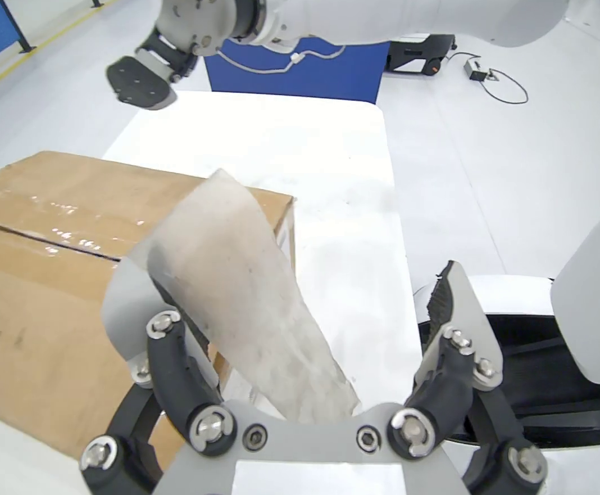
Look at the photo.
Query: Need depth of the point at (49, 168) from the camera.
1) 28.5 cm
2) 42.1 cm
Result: 1) 28.5 cm
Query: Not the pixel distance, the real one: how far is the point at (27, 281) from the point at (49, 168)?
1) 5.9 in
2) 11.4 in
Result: 1) 5.9 in
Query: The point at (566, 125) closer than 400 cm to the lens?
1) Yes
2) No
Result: 1) Yes
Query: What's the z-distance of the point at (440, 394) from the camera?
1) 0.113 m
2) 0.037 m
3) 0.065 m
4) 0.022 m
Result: 3) 0.065 m
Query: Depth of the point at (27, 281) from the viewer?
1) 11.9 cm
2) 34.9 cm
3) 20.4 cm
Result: 3) 20.4 cm
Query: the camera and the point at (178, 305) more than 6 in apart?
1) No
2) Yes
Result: 1) No
